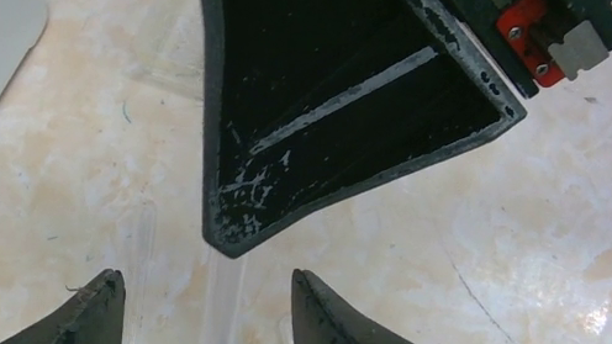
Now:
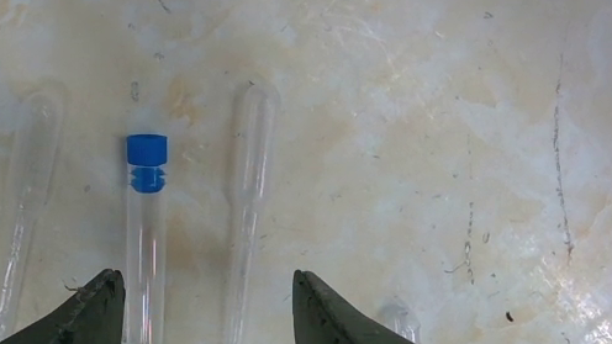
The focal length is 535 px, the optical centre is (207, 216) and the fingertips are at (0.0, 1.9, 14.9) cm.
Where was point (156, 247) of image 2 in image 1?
out of view
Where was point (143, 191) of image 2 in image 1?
out of view
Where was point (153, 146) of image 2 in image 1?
out of view
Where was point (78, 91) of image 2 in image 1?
out of view
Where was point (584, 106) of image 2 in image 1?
[476, 270]
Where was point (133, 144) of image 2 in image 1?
out of view
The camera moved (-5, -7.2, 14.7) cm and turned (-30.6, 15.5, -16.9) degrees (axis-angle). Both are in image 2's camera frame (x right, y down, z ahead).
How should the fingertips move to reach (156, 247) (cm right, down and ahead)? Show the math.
Match in image 1: out of view, so can't triangulate
Estimated depth ≈ 18.2 cm
Right of the camera = (x - centre x) × depth / focal length = (156 - 207) × 18.2 / 535 = -1.7 cm
Down from the camera = (y - centre y) × depth / focal length = (247 - 216) × 18.2 / 535 = 1.1 cm
From the fingertips = (right, down, depth) - fingertips = (-1.7, 1.1, 18.2) - (0.0, 1.9, 14.9) = (-1.7, -0.8, 3.3) cm
Between the fingers? no
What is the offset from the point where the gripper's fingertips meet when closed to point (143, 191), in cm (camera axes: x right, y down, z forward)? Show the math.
Match in image 1: out of view, so can't triangulate
Estimated depth ≈ 16.7 cm
Right of the camera = (x - centre x) × depth / focal length = (143 - 207) × 16.7 / 535 = -2.0 cm
Down from the camera = (y - centre y) × depth / focal length = (191 - 216) × 16.7 / 535 = -0.8 cm
From the fingertips = (right, down, depth) - fingertips = (-2.0, -0.8, 16.7) - (0.0, 1.9, 14.9) = (-2.0, -2.7, 1.8) cm
Between the fingers? no
